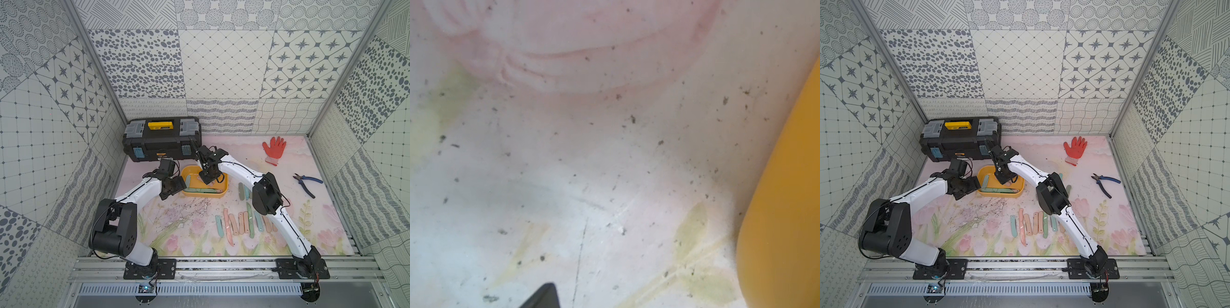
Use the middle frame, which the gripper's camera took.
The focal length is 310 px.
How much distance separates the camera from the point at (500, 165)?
About 126mm.
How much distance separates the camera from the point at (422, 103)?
About 122mm.
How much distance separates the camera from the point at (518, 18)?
About 115mm.
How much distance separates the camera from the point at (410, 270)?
About 135mm.
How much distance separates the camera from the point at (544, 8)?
About 114mm.
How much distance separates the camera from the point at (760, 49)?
About 116mm.
